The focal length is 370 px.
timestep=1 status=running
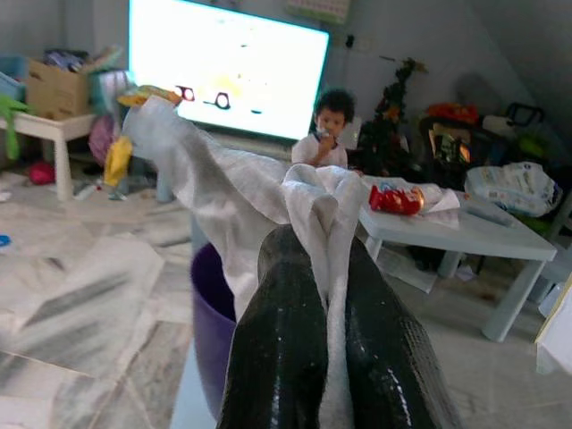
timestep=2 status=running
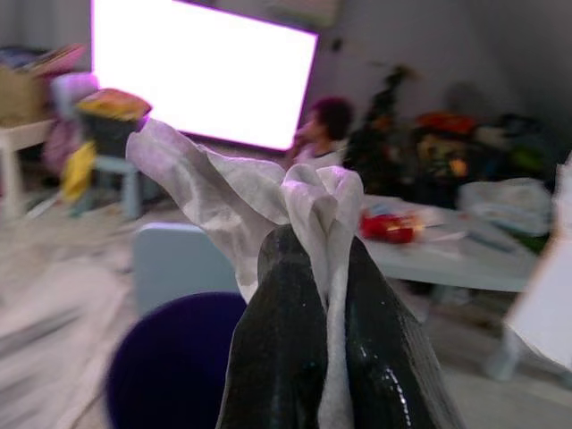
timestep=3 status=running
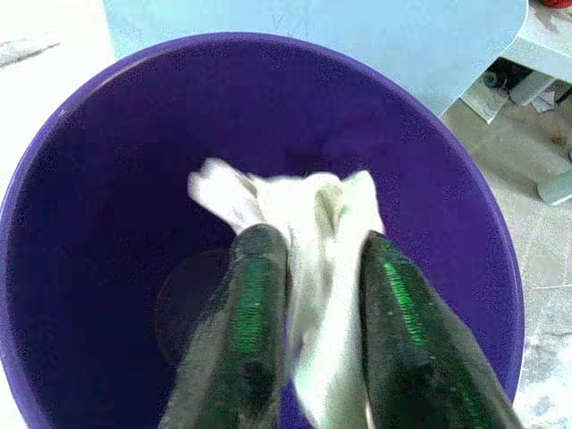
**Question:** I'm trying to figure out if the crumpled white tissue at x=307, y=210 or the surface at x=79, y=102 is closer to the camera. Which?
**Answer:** The nearer one is the crumpled white tissue at x=307, y=210.

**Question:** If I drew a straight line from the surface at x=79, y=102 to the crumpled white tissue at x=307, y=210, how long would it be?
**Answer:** Approximately 137 millimetres.

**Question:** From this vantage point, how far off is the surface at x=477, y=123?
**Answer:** Close to 1147 millimetres.

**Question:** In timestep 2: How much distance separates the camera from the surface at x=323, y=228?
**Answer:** The camera is 75 millimetres from the surface at x=323, y=228.

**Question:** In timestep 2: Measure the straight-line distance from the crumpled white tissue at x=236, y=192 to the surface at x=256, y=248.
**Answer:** It's about 18 millimetres.

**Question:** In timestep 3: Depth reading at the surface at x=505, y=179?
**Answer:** 1074 millimetres, roughly.

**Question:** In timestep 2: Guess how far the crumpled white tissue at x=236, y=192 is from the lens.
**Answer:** Roughly 110 millimetres.

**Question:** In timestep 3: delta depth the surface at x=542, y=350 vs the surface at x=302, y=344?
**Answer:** Around 775 millimetres deeper.

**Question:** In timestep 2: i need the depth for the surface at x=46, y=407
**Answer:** 908 millimetres, roughly.

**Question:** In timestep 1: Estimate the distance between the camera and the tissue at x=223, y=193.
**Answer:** 122 millimetres from the camera.

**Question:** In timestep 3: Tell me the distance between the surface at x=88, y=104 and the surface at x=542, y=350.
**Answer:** It's about 1048 millimetres.

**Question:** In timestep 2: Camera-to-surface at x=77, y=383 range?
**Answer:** Roughly 968 millimetres from the viewpoint.

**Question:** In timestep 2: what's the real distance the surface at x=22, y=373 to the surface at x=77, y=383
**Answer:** It comes to 145 millimetres.

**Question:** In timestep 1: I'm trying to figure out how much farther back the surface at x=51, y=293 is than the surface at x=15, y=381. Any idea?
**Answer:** Roughly 288 millimetres farther from the camera.

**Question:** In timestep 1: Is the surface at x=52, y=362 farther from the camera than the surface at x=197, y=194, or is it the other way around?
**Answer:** The more distant is the surface at x=52, y=362.

